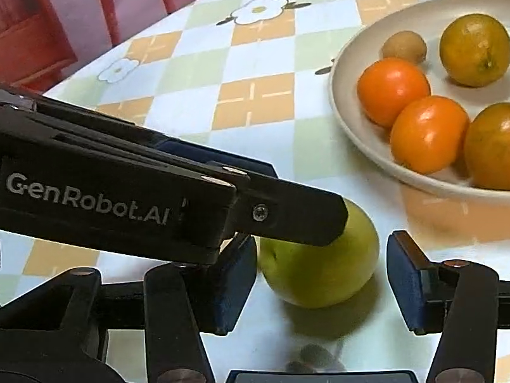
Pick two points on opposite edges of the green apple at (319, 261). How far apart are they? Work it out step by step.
Real span ≈ 4.6 cm
Opposite edges: (269, 285), (377, 235)
Span in the image = √((377 - 269)² + (285 - 235)²) = 119 px
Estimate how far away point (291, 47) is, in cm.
36.7
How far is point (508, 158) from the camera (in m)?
0.190
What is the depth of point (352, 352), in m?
0.174
